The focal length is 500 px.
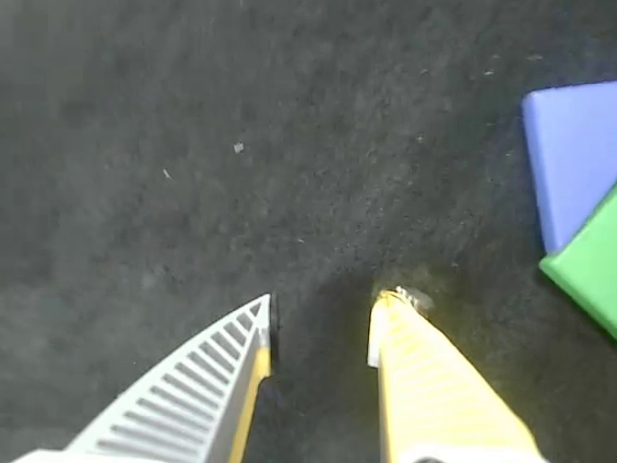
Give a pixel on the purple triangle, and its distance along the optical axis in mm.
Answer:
[578,143], 144 mm

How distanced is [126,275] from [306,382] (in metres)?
0.065

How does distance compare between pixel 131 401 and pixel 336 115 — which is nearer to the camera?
pixel 131 401

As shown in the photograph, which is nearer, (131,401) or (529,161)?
(131,401)

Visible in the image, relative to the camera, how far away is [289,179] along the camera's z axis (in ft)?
0.502

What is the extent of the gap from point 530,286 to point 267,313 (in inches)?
3.24

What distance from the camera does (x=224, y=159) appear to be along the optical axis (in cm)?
15.4

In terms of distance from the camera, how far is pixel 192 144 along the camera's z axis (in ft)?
0.507

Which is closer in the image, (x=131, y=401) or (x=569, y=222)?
(x=131, y=401)

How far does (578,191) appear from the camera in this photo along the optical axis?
0.143m

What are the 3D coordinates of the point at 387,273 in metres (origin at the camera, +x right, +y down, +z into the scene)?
(0.024, 0.013, 0.151)

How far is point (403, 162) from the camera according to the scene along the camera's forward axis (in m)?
0.152

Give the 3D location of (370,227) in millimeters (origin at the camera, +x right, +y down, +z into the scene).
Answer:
(19, -1, 152)

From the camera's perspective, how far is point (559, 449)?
0.487ft

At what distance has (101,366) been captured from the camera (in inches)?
6.09

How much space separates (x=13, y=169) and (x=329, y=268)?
10.5 centimetres

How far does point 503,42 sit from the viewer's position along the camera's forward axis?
15.3 centimetres

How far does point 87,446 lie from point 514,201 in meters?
0.128
